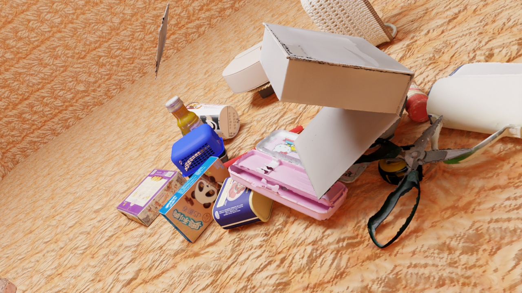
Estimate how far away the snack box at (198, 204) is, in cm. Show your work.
Endpoints: (228, 171), (174, 227)
True size ≈ 15.4 cm
Size in the image = sqrt((228 - 174)^2 + (227 - 171)^2) = 78 px
Focal length ≈ 370 px
Distance = focal length * true size / size in the image = 370 * 15.4 / 78 = 73.1 cm
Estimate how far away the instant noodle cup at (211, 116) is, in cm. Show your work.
Endpoints: (192, 102), (233, 137)
True size ≈ 14.6 cm
Size in the image = sqrt((233 - 192)^2 + (137 - 102)^2) = 54 px
Distance = focal length * true size / size in the image = 370 * 14.6 / 54 = 100.0 cm
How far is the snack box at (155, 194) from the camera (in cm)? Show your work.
Endpoints: (173, 170), (132, 219)
True size ≈ 16.3 cm
Size in the image = sqrt((173 - 132)^2 + (219 - 170)^2) = 64 px
Distance = focal length * true size / size in the image = 370 * 16.3 / 64 = 94.2 cm
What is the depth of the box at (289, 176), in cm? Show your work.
Endpoints: (258, 143), (327, 218)
True size ≈ 17.3 cm
Size in the image = sqrt((327 - 258)^2 + (218 - 143)^2) = 102 px
Distance = focal length * true size / size in the image = 370 * 17.3 / 102 = 62.8 cm
